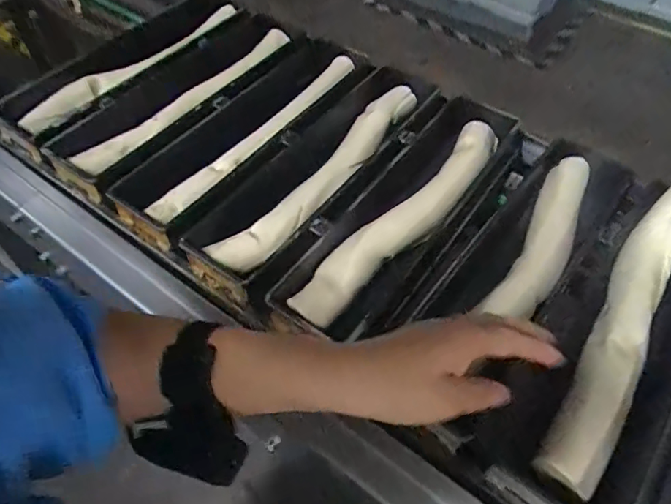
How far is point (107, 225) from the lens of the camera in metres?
0.559

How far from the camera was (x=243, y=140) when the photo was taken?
61.2 centimetres

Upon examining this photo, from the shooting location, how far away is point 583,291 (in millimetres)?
501

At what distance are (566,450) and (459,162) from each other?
32.5cm

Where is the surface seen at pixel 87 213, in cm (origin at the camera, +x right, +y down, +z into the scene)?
(-28.2, -4.3, 57.1)

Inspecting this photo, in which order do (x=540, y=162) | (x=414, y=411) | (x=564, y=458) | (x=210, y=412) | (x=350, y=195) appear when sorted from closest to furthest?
(x=414, y=411)
(x=210, y=412)
(x=564, y=458)
(x=350, y=195)
(x=540, y=162)

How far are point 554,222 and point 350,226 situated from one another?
0.217 m

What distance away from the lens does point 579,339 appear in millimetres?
485

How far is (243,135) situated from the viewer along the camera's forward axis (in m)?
0.625

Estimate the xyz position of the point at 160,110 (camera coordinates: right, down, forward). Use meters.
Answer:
(-0.221, -0.179, 0.635)

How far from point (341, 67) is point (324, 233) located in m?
0.298

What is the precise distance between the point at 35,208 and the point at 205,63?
291 mm

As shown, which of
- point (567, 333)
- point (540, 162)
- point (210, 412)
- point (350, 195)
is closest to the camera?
point (210, 412)

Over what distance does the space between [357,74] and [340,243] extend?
0.286 meters

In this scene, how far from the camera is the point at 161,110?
631mm

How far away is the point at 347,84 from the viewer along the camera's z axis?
2.212 feet

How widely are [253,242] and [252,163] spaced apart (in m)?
0.089

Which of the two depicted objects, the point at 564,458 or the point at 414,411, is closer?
the point at 414,411

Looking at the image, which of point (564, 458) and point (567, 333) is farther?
point (567, 333)

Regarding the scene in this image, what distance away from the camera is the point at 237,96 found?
0.620 meters

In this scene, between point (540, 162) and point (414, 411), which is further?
point (540, 162)

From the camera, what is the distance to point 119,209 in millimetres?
543

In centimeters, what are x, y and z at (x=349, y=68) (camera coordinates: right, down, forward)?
(1.9, -25.0, 68.9)
